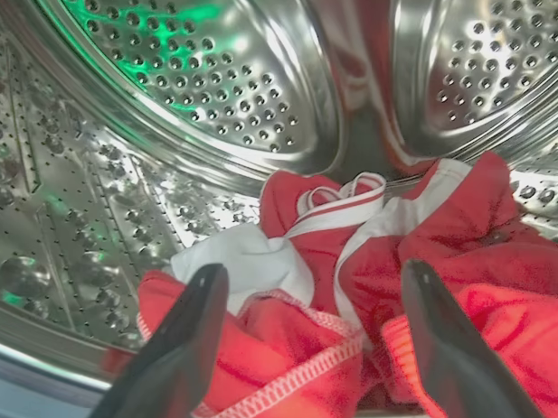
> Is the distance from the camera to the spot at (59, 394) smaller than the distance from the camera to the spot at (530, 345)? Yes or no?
no
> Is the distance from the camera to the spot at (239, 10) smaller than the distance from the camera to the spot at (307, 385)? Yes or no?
no
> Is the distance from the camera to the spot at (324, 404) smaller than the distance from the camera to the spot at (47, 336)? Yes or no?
yes
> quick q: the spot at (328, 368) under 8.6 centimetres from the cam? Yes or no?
no
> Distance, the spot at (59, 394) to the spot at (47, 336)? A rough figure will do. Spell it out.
two centimetres
